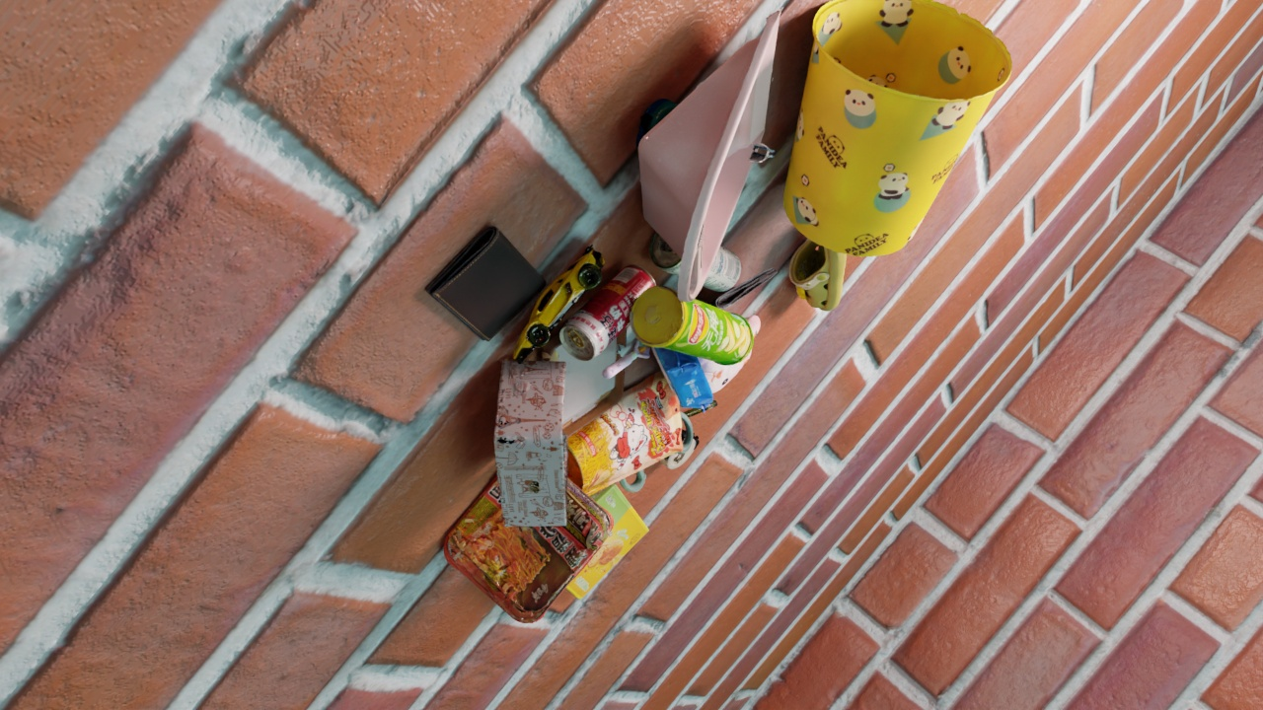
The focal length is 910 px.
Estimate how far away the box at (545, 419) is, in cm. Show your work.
Edge pixels: (561, 349), (541, 526)
True size: about 21.7 cm
Size in the image = sqrt((561 - 541)^2 + (526 - 349)^2) = 178 px
Depth = focal length * true size / size in the image = 910 * 21.7 / 178 = 110.9 cm
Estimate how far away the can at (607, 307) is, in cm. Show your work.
Edge pixels: (567, 353), (649, 274)
True size: about 13.4 cm
Size in the image = sqrt((649 - 567)^2 + (353 - 274)^2) = 114 px
Depth = focal length * true size / size in the image = 910 * 13.4 / 114 = 107.0 cm
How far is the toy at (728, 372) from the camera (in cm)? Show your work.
Edge pixels: (703, 372), (761, 322)
True size: about 11.5 cm
Size in the image = sqrt((761 - 703)^2 + (372 - 322)^2) = 77 px
Depth = focal length * true size / size in the image = 910 * 11.5 / 77 = 135.9 cm
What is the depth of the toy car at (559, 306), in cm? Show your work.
Edge pixels: (601, 254), (513, 356)
True size: about 15.0 cm
Size in the image = sqrt((601 - 513)^2 + (356 - 254)^2) = 135 px
Depth = focal length * true size / size in the image = 910 * 15.0 / 135 = 101.1 cm
